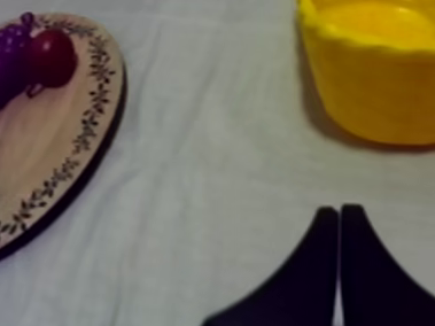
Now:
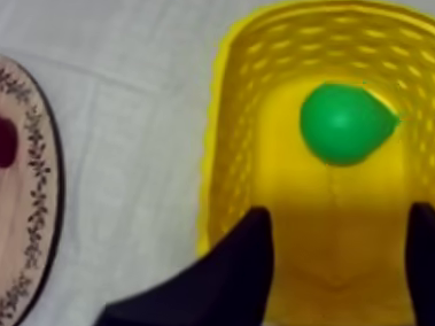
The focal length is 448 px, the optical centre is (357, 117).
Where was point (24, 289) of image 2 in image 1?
[70, 172]
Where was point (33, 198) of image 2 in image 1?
[93, 96]
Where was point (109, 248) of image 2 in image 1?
[175, 130]
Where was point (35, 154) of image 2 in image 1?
[97, 66]
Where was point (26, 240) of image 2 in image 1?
[80, 130]
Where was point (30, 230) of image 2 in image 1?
[85, 121]
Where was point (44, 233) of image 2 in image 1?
[101, 120]
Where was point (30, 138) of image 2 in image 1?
[93, 57]
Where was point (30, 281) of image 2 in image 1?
[77, 164]
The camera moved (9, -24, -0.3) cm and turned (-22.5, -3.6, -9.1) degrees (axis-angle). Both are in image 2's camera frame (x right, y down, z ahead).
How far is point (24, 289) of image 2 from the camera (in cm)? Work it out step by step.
Same point in image 1: (70, 172)
Lens distortion: too large to triangulate
Depth by eye ≈ 27.1 cm
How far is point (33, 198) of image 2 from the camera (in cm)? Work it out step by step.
Same point in image 1: (93, 96)
Lens distortion: too large to triangulate
Depth by eye ≈ 29.8 cm
